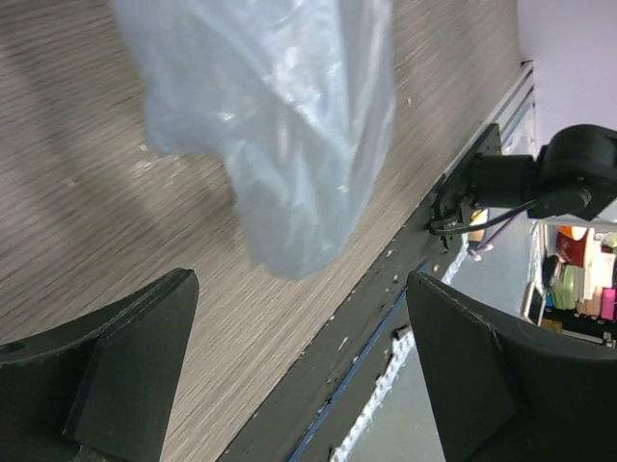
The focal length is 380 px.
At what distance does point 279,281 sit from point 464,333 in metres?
0.161

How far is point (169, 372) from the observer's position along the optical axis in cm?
11.9

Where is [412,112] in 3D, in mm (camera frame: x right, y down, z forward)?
(95, -112, 349)

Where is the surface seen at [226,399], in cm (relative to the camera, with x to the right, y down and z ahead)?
(-4.9, 9.9, 22.3)

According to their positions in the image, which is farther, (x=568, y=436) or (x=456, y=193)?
(x=456, y=193)

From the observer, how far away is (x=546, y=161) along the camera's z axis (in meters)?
0.382

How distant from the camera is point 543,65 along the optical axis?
61.5 centimetres

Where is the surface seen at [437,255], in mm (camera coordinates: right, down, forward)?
(142, 25, 420)

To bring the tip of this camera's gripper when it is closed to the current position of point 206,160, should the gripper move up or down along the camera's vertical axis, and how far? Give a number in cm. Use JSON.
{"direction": "up", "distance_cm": 5.6}

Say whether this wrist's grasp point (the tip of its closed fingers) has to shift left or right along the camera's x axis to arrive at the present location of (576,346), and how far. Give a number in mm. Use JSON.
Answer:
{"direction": "right", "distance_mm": 57}

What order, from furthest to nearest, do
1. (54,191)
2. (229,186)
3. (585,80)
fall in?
(585,80) > (229,186) > (54,191)

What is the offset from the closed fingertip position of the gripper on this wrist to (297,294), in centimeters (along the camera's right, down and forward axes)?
(-0.5, 2.4, 11.1)

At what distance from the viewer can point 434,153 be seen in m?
0.392

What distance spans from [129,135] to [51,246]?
57 millimetres

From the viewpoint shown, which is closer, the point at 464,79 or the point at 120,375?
the point at 120,375

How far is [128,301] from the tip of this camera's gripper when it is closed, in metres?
0.064

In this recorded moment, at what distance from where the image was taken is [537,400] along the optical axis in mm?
66

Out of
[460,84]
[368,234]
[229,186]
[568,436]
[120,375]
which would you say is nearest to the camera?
[568,436]

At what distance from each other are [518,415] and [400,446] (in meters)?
0.387

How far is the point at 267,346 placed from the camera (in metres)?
0.244

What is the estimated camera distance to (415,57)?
0.344 metres

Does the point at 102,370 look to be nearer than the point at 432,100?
Yes

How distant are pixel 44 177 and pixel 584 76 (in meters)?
0.732

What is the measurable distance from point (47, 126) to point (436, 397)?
17.0cm

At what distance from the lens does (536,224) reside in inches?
29.71

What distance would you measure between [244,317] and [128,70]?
0.143 meters

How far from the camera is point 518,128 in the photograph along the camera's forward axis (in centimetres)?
59.8
